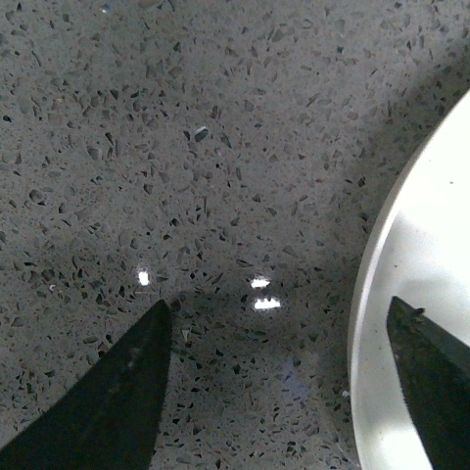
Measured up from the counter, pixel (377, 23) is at 0.000 meters.
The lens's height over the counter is 0.098 meters.
